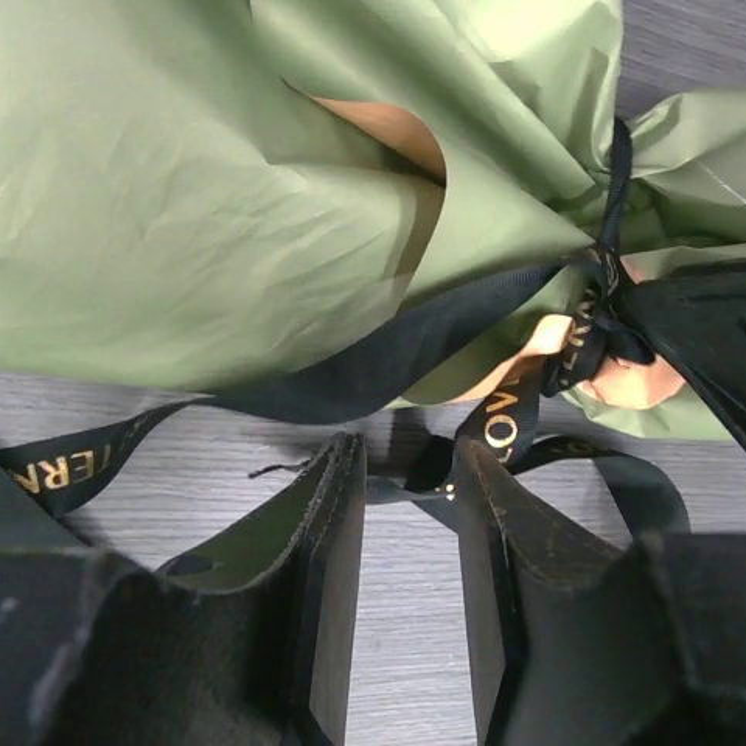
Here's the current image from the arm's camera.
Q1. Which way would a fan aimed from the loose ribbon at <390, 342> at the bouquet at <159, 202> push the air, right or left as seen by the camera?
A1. left

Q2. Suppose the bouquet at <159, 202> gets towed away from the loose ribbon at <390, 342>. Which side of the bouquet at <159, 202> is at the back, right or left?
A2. right

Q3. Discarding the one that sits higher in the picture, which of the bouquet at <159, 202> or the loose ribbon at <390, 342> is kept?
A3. the loose ribbon

